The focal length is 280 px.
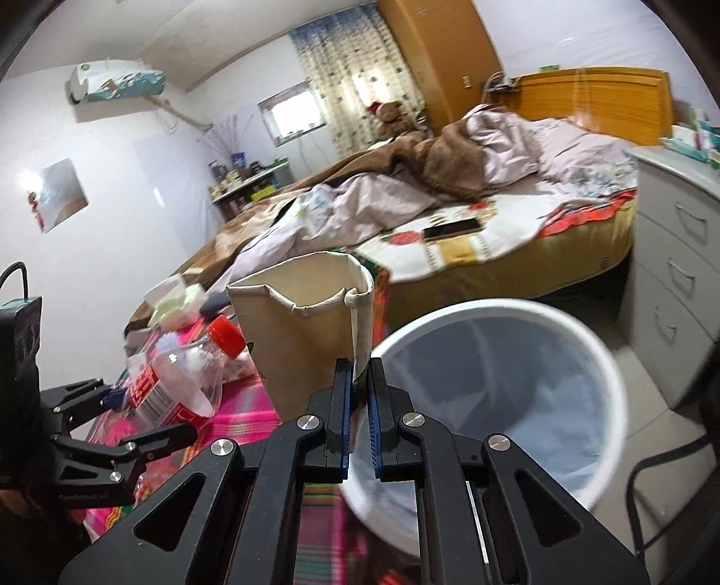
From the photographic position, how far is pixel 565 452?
160 millimetres

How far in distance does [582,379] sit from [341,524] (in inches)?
9.26

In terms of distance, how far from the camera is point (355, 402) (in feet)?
0.363

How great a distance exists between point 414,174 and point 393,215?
16.1 cm

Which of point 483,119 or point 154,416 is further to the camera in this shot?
point 483,119

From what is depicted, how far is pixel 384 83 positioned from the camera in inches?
78.20

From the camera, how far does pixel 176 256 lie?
5.850 feet

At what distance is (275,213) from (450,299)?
109.5 cm

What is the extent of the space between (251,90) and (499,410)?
3078 mm

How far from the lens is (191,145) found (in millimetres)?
2048

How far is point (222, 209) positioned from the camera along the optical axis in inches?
94.98

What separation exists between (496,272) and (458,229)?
0.159 meters

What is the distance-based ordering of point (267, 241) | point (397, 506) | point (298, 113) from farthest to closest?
point (298, 113) > point (267, 241) > point (397, 506)

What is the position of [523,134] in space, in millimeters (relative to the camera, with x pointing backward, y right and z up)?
(-734, 620, 598)

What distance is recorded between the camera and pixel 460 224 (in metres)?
0.677

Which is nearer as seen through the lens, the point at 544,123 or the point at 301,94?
the point at 544,123

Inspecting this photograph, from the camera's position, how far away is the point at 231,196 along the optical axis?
2.399 m

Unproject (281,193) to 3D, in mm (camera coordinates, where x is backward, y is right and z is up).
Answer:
(-1691, -466, 692)

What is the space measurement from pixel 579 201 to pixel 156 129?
279.6 cm

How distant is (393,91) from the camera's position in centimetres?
199.5

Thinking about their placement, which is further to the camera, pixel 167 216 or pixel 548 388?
pixel 167 216

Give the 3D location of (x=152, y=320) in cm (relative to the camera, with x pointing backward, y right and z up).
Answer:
(-51.8, -46.1, -4.9)

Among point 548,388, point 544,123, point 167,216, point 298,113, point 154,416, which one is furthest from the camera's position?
point 298,113
